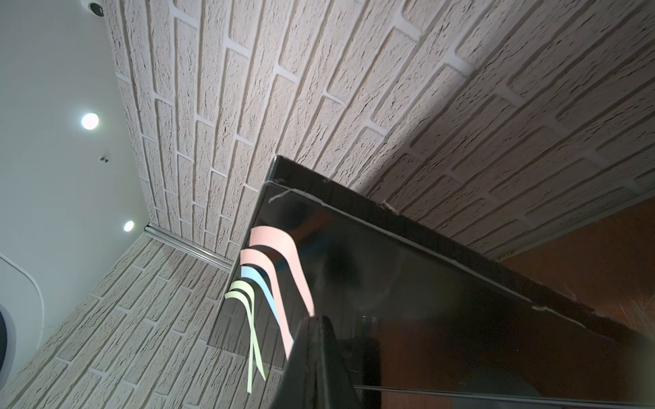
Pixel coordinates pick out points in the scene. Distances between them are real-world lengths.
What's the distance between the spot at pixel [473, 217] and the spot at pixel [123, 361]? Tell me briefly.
1.031 m
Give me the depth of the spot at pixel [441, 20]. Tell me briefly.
That's 0.297 m.
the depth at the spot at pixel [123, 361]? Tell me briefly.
Close to 0.697 m.
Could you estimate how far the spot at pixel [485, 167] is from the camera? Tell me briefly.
About 0.406 m.
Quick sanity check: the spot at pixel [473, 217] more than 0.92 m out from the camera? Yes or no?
no
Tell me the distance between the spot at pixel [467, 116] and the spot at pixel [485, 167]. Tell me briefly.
They're about 0.103 m apart.
